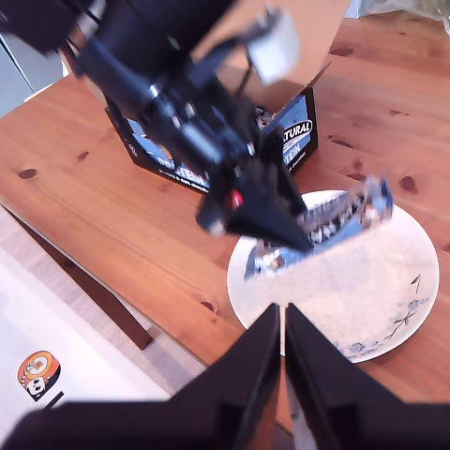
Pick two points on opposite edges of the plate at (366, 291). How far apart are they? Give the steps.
Real size ~ 18.6 cm
Edges: (235, 313), (438, 271)
Size in the image = sqrt((438 - 235)**2 + (313 - 271)**2) = 207 px
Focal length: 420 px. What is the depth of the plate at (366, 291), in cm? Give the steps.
Distance from the camera = focal length * real size / size in the image = 420 * 18.6 / 207 = 37.7 cm
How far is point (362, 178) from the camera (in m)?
0.516
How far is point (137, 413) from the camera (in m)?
0.055
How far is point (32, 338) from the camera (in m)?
0.424
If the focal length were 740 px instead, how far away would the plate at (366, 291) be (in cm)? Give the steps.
Distance from the camera = focal length * real size / size in the image = 740 * 18.6 / 207 = 66.5 cm
